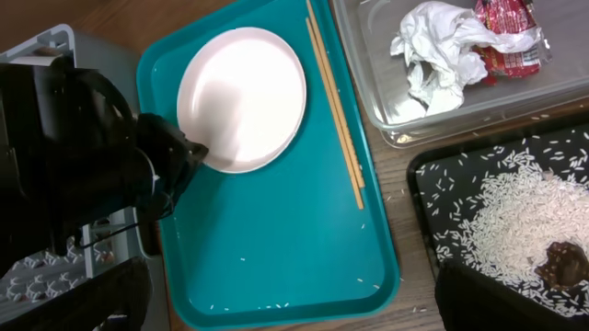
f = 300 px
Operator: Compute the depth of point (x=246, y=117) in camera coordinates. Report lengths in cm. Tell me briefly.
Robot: Measured from the camera, point (x=246, y=117) is 39.2 cm away.
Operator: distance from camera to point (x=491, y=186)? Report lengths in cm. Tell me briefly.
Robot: The distance between the lens and point (x=491, y=186) is 29.4 cm.
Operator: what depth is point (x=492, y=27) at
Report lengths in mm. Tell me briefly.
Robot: In this image, the depth of point (x=492, y=27) is roughly 276 mm.
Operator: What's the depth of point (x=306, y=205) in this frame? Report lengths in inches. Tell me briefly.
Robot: The camera sees point (x=306, y=205) at a depth of 14.2 in.
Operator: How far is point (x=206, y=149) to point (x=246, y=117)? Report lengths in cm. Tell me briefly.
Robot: Taking depth into account, point (x=206, y=149) and point (x=246, y=117) are 7.0 cm apart.
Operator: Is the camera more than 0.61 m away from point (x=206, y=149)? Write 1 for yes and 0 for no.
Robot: 0
